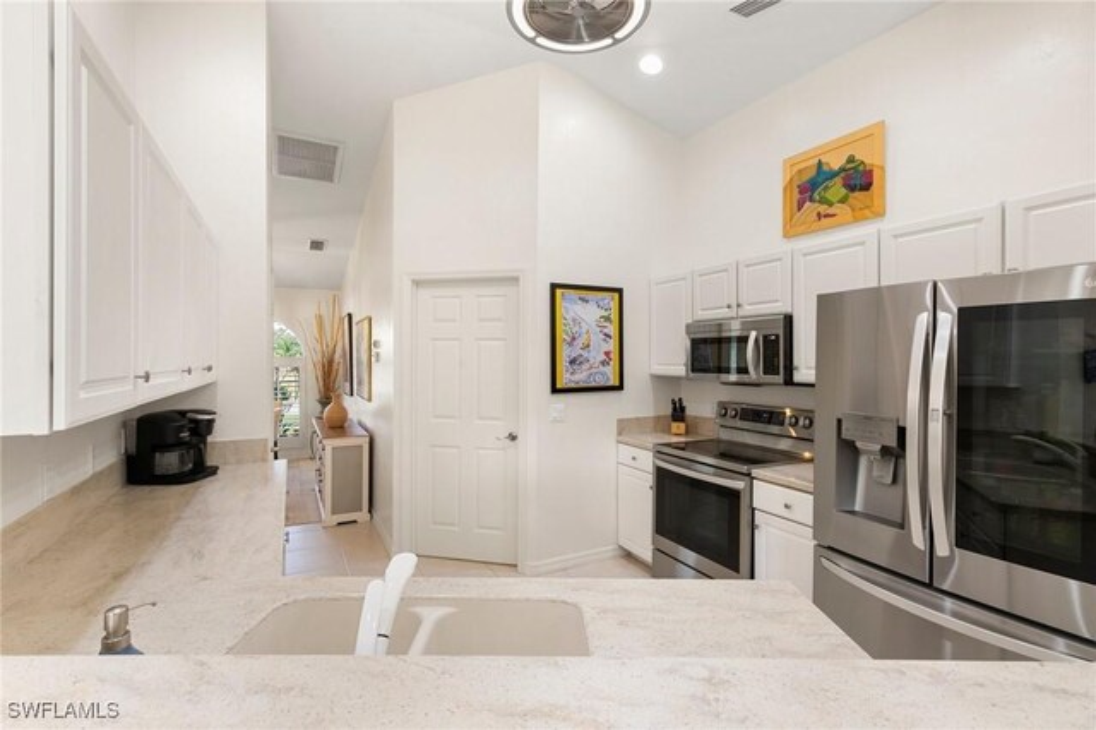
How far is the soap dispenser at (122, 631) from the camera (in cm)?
73.9
